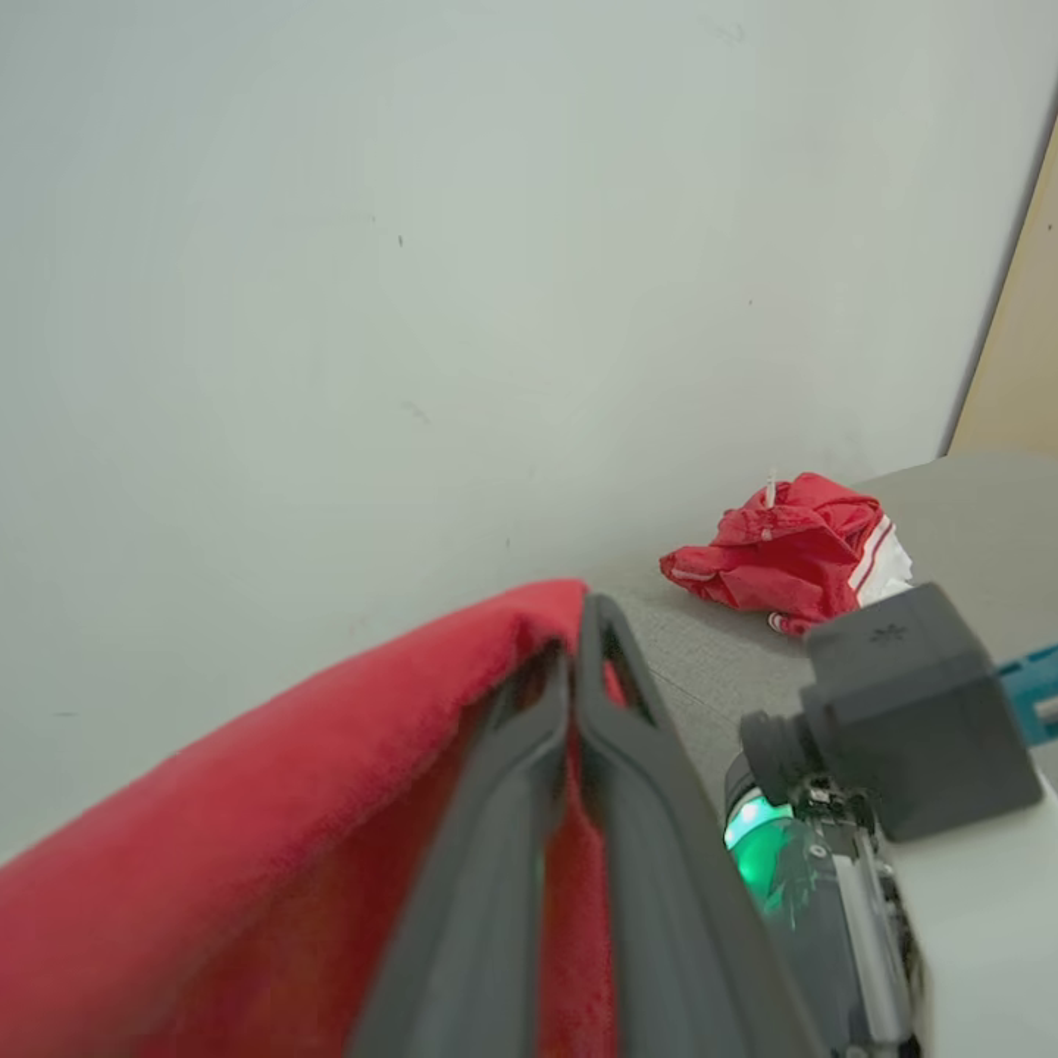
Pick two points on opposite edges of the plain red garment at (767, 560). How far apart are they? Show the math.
Physical size ≈ 12.3 cm
Endpoints: (747, 610), (805, 473)
Apparent size = sqrt((805 - 747)^2 + (610 - 473)^2) = 149 px
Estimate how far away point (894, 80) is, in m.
1.009
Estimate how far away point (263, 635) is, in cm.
71.7
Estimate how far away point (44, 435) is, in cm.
52.9
